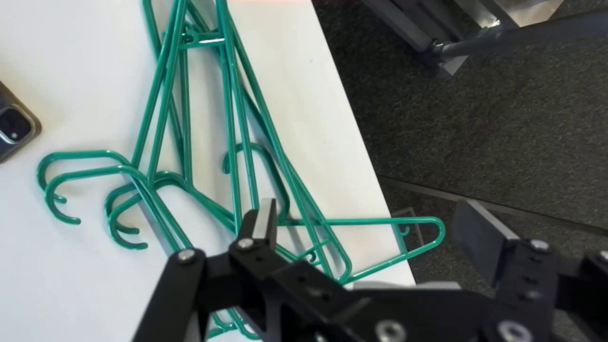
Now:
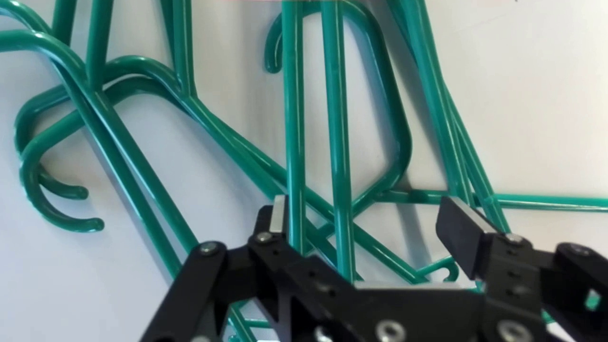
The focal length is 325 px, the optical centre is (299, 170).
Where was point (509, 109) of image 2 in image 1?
[328, 183]
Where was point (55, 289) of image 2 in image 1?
[118, 281]
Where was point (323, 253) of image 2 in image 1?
hidden
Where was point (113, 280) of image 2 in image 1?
[149, 274]
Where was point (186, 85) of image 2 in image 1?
[189, 180]
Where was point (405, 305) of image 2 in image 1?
on the gripper
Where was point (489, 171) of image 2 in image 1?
[324, 209]
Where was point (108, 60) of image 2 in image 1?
[157, 170]
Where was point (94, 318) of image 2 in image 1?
[138, 296]
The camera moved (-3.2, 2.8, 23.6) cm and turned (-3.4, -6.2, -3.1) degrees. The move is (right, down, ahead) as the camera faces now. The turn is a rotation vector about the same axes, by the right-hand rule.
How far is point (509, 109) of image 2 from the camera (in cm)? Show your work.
Same point in image 1: (328, 183)
Lens distortion: small
With the camera's turn undone = (328, 183) rotated by (3.4, 6.2, 3.1) degrees = (364, 166)
Disparity in x = 364 - 509 = -145 px
Pixels from centre = 364 - 299 = 65 px
Depth = (focal length * move right - pixels from centre * move ahead) / disparity = (325 * (-3.2) - 65 * 23.6) / (-145) = (-1040 - 1534) / (-145) = -2574 / (-145) = 17.8 cm
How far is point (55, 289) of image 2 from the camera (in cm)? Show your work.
Same point in image 1: (118, 281)
Lens distortion: small
With the camera's turn undone = (118, 281) rotated by (3.4, 6.2, 3.1) degrees = (159, 246)
Disparity in x = 159 - 55 = 104 px
Pixels from centre = 159 - 299 = -140 px
Depth = (focal length * move right - pixels from centre * move ahead) / disparity = (325 * (-3.2) - (-140) * 23.6) / 104 = (-1040 - (-3304)) / 104 = 2264 / 104 = 21.8 cm
